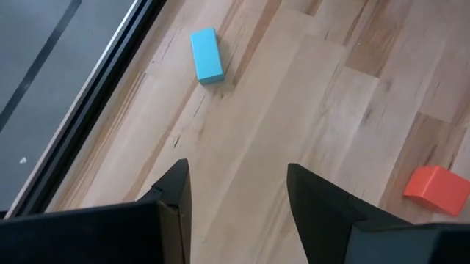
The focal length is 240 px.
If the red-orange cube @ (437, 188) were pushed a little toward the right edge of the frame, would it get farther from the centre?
yes

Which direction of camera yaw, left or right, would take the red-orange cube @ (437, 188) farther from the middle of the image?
left

